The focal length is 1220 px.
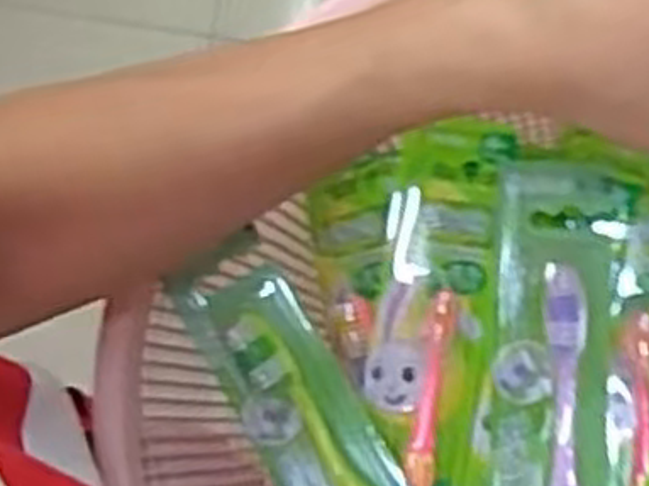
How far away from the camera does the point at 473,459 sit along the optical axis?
0.458 m

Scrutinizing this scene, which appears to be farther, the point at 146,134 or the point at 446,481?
the point at 446,481

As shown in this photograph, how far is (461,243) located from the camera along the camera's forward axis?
1.518 feet

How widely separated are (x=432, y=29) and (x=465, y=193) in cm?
10.7

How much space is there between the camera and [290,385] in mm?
447

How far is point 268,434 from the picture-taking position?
45.1cm

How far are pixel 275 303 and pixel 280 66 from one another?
10.7 cm

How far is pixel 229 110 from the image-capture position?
0.379 meters

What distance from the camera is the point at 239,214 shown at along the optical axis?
0.412 m

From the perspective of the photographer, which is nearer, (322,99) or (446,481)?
(322,99)

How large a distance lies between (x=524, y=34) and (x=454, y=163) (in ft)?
0.371

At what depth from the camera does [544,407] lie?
427mm

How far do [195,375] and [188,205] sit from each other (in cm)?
11.1

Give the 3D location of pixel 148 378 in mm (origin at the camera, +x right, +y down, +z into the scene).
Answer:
(-69, 53, 471)

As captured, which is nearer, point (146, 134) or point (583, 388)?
point (146, 134)

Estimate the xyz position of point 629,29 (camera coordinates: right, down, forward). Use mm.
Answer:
(87, -61, 360)

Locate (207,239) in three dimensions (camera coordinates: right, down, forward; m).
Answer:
(-0.040, -0.001, 0.419)

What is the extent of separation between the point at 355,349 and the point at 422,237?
2.00 inches

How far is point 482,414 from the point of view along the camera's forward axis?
45.9 cm

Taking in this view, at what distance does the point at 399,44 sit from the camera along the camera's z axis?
1.211 feet

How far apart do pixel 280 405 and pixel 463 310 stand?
7.7 centimetres
